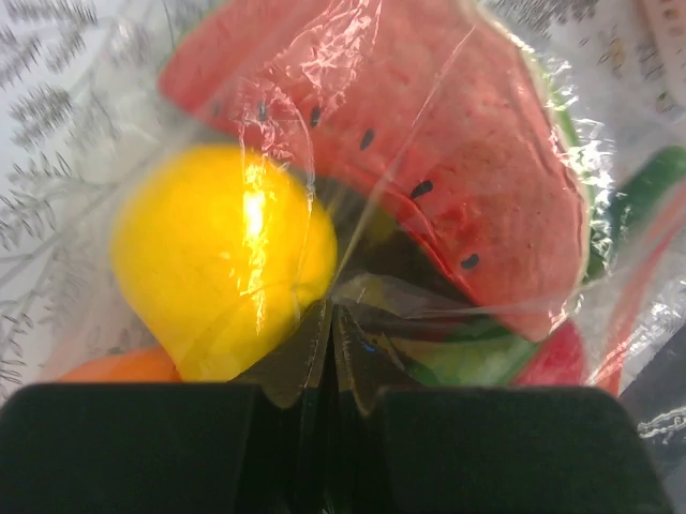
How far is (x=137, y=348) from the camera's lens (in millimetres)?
175

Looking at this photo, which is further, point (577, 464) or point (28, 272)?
point (28, 272)

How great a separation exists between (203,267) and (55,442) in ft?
0.299

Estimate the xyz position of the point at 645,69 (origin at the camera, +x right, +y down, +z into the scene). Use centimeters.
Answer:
(19.4, -11.9, 25.8)

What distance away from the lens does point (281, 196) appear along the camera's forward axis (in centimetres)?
13.3

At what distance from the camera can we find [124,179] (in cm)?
16.1

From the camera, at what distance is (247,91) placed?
0.167 meters

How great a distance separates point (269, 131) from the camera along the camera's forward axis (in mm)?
169

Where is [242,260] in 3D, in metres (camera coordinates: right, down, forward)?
(-0.027, 0.000, 0.122)

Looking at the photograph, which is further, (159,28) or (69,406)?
(159,28)

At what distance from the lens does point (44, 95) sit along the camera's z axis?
146 mm

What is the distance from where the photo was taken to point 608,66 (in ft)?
0.807

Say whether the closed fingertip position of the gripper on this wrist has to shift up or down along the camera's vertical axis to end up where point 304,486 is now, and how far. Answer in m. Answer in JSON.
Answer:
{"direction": "down", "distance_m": 0.018}

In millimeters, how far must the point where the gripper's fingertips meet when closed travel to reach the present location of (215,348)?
44

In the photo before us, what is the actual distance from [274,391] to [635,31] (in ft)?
0.997

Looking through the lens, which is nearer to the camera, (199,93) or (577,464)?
(577,464)

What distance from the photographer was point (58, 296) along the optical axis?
0.161m

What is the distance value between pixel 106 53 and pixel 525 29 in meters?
0.200

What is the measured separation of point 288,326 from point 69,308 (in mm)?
95

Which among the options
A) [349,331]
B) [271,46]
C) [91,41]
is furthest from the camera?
[271,46]

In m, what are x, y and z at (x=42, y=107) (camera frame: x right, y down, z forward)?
(-0.103, -0.054, 0.147)

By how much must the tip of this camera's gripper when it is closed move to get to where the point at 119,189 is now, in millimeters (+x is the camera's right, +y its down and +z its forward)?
(-82, -46, 12)

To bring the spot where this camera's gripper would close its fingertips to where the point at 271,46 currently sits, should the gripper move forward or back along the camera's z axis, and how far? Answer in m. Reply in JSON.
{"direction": "forward", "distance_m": 0.020}

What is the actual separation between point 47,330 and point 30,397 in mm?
156

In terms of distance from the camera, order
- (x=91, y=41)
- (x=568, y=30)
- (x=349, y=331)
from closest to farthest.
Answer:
(x=349, y=331)
(x=91, y=41)
(x=568, y=30)

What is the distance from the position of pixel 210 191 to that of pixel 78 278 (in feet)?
0.260

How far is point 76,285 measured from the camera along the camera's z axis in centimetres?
16.2
